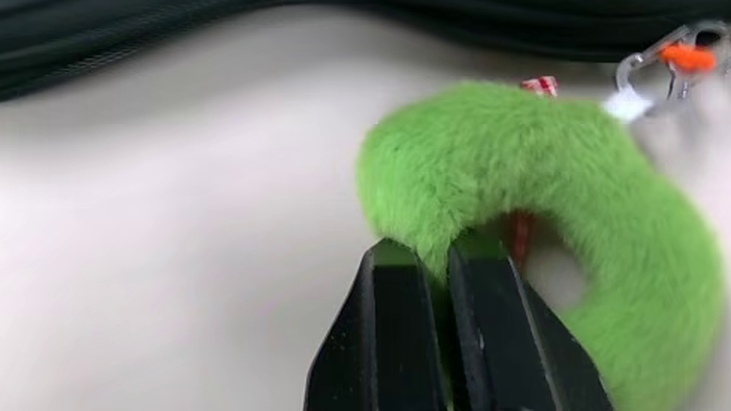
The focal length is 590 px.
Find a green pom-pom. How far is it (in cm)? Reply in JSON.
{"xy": [465, 157], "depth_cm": 9.1}
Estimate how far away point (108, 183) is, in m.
0.114
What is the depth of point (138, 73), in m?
0.119
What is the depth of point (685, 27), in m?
0.121
